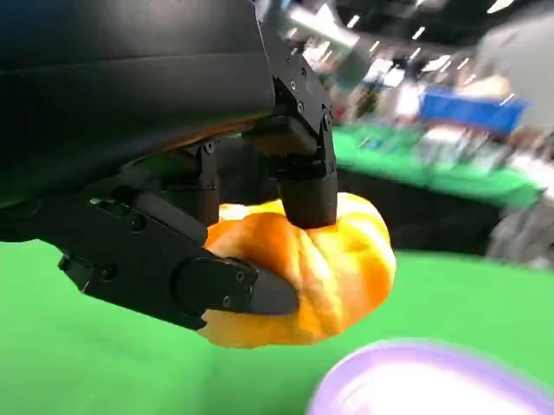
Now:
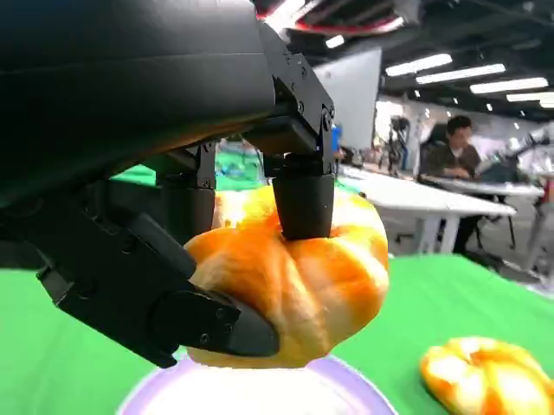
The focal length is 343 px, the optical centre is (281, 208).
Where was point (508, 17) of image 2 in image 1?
out of view
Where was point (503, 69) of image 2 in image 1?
out of view
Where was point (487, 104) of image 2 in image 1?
out of view
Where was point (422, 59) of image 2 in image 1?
out of view
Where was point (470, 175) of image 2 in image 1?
out of view
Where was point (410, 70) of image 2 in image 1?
out of view
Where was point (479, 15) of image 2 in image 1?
out of view
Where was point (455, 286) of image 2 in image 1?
out of view
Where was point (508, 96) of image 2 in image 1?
out of view
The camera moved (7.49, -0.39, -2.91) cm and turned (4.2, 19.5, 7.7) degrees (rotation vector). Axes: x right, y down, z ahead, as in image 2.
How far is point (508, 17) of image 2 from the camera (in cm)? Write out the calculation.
In image 1: out of view, so can't triangulate
Depth ≈ 405.7 cm
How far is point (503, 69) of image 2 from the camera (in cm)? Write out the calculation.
In image 1: out of view, so can't triangulate
Depth ≈ 466.5 cm
